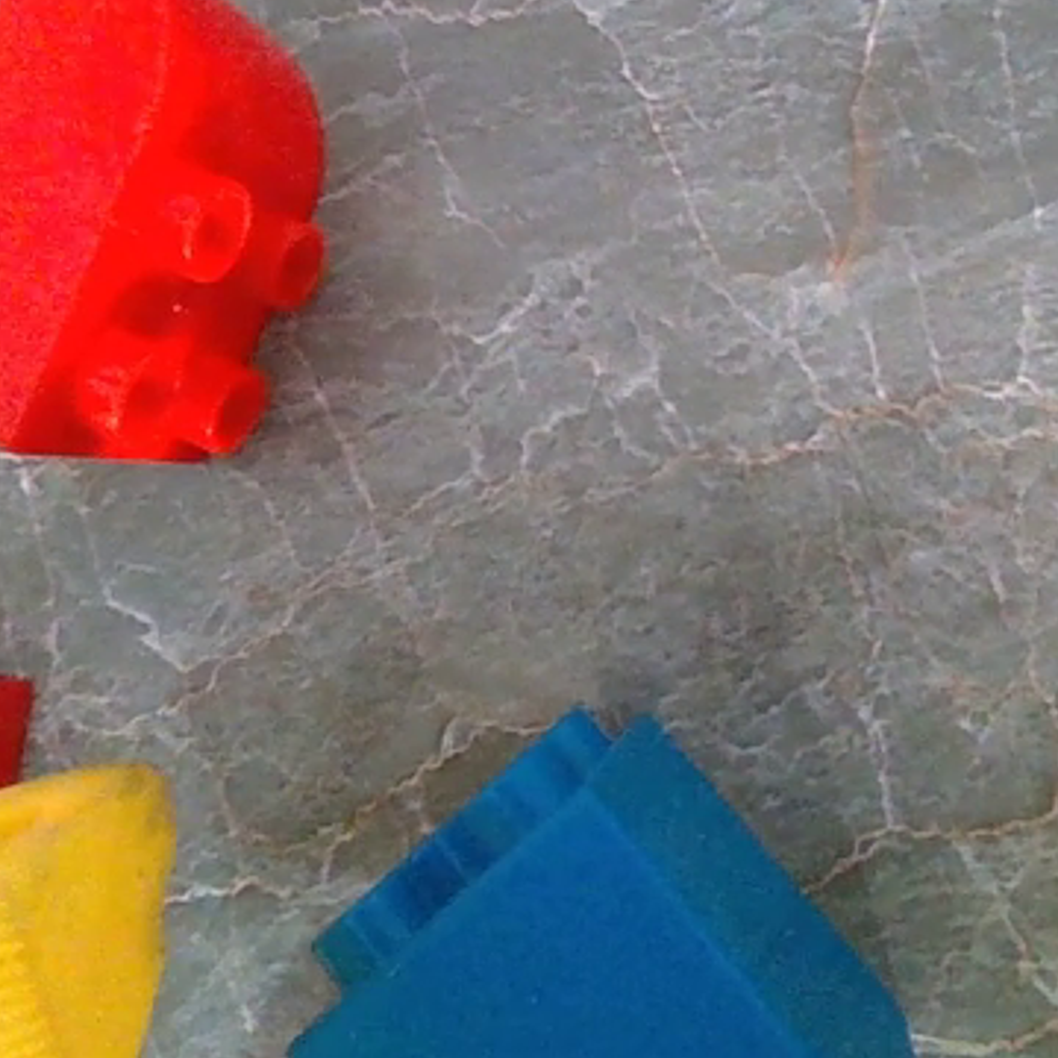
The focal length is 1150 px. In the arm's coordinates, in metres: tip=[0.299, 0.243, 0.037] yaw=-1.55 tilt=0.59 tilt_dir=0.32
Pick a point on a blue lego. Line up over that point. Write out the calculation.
Blue lego: pixel (668, 977)
Where the gripper would land: (639, 822)
Error right in the image ≈ 0.004 m
Error up in the image ≈ -0.008 m
Image right, in the arm's axes = (cos(yaw), sin(yaw)) = (cos(-1.55), sin(-1.55)) = (0.021, -1.000)
Image up, in the arm's axes = (-sin(yaw), cos(yaw)) = (1.000, 0.021)
Move = error right × image right + error up × image up = 0.004 × (0.021, -1.000) + (-0.008) × (1.000, 0.021) = (-0.008, -0.004) m
New position = tip + move = (0.299, 0.243) + (-0.008, -0.004) = (0.291, 0.239) m
Distance to move = √((-0.008)² + (-0.004)²) = 0.009 m
Lined up before moving (within 0.02 m)? 0.009 < 0.02, so yes
